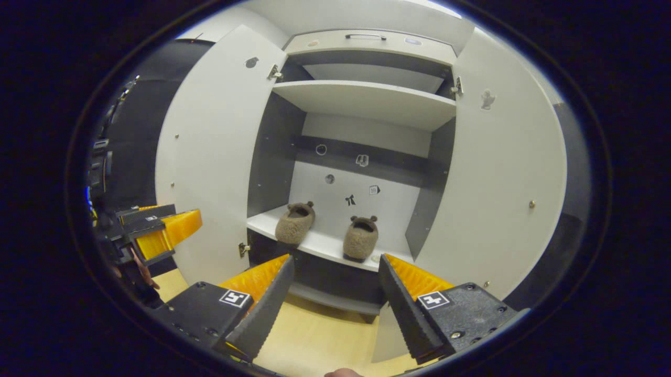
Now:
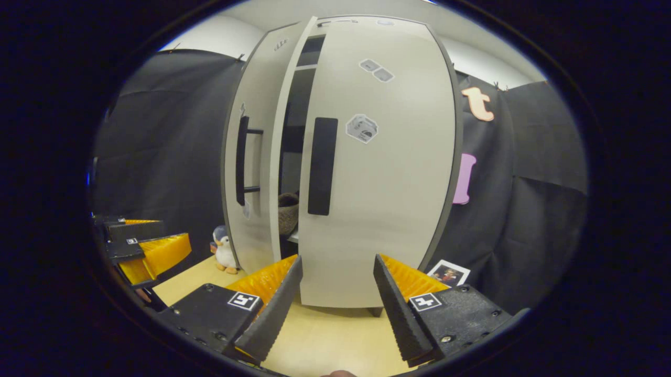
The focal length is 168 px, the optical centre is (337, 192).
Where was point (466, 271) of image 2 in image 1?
hidden
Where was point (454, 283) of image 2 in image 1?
hidden
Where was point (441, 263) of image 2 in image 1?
hidden
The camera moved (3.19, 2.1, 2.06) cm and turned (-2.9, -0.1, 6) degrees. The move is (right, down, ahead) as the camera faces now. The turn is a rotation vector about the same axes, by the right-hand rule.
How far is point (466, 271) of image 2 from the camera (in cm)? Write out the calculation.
Match in image 1: hidden, so can't triangulate
Depth ≈ 47.8 cm
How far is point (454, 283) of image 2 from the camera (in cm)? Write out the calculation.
Match in image 1: hidden, so can't triangulate
Depth ≈ 42.1 cm
